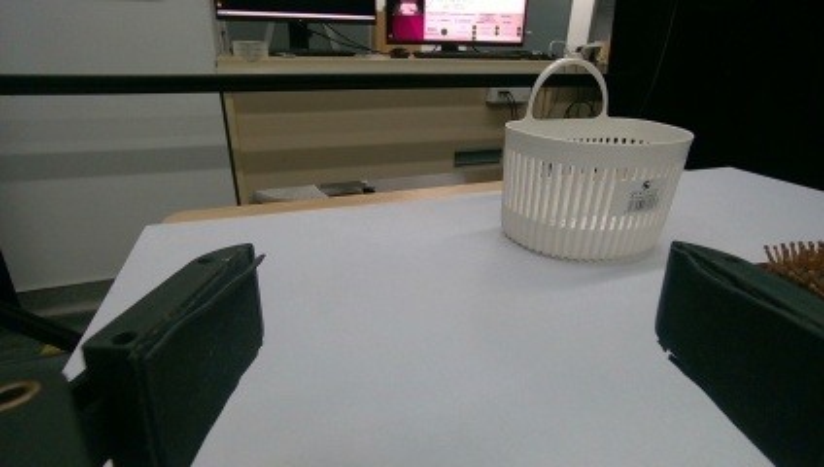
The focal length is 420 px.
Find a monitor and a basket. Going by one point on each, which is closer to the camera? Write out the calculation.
Monitor: pixel (444, 24), depth ~ 173.4 cm
Basket: pixel (593, 170), depth ~ 31.3 cm
Compare the depths: 31.3 < 173.4
Closer: basket
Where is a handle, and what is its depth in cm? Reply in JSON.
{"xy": [564, 63], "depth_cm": 38.3}
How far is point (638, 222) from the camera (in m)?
0.340
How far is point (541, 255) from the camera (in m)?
0.364
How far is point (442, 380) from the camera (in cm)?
22.3
